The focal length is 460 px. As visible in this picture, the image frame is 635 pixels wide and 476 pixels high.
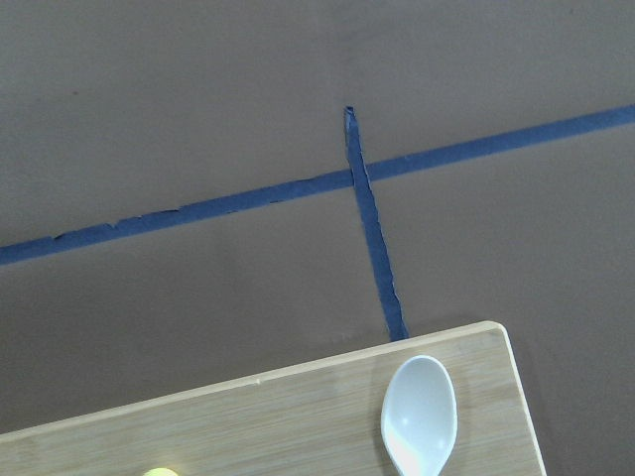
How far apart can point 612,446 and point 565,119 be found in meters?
0.17

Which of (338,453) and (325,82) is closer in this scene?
(338,453)

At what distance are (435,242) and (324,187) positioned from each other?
0.06 m

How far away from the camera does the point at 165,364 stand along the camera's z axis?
23.7 cm

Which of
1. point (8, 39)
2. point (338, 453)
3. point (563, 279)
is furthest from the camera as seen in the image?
point (8, 39)

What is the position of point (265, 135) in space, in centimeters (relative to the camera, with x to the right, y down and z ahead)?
(-2.8, -5.7, 25.0)

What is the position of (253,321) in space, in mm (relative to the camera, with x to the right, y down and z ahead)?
(-33, 42, 238)

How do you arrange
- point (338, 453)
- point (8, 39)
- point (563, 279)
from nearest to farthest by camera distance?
1. point (338, 453)
2. point (563, 279)
3. point (8, 39)

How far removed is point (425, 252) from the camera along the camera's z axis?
240 millimetres

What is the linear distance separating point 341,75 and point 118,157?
0.13m

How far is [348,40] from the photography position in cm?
25.4

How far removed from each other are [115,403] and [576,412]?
232 mm

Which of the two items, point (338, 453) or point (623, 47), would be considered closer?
point (338, 453)

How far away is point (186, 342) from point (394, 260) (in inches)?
4.56

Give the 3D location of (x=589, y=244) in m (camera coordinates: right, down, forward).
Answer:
(0.140, 0.002, 0.238)

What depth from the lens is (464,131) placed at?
9.70 inches

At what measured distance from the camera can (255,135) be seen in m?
0.25

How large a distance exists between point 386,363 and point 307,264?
0.06 metres

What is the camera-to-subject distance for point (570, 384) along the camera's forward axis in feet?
0.75

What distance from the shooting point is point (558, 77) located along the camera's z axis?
0.25 metres

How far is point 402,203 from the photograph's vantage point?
0.24 m

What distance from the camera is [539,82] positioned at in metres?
0.25
